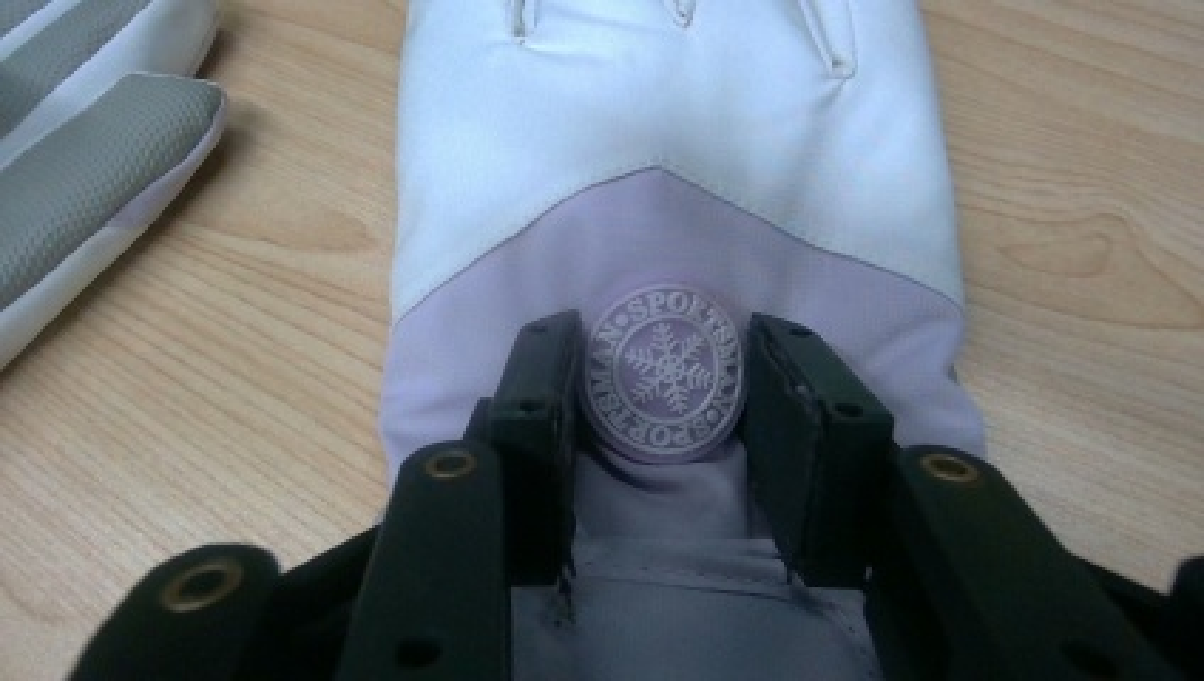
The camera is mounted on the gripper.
Prompt: From this photo, how wide is the round snowflake badge located at (x=668, y=373), in millimeters?
Response: 22

Prompt: depth from camera for the wooden table located at (x=242, y=353)
Measure in millimeters.
Response: 136

Prompt: What's the range from the camera to the round snowflake badge located at (x=668, y=373), in millimeters?
Response: 85

